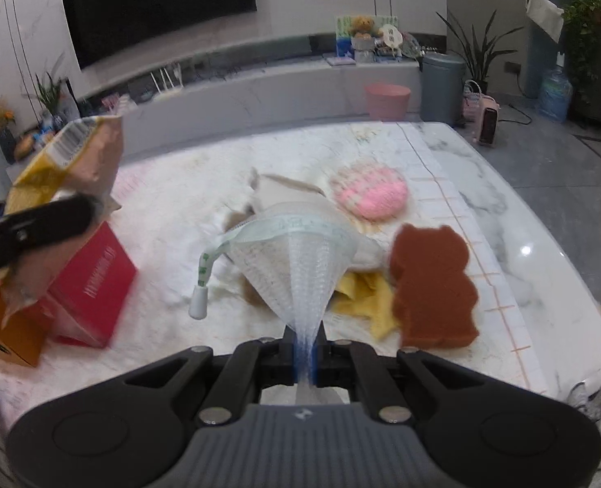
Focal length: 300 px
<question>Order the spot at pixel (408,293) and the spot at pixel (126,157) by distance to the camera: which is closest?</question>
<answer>spot at pixel (408,293)</answer>
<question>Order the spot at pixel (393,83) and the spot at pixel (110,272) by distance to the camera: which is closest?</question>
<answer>spot at pixel (110,272)</answer>
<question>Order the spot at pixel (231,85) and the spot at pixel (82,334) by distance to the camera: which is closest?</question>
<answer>spot at pixel (82,334)</answer>
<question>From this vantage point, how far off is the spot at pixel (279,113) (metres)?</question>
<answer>1.61</answer>
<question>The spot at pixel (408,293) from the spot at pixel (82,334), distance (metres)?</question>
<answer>0.32</answer>
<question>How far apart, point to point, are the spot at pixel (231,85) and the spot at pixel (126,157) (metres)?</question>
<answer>0.81</answer>
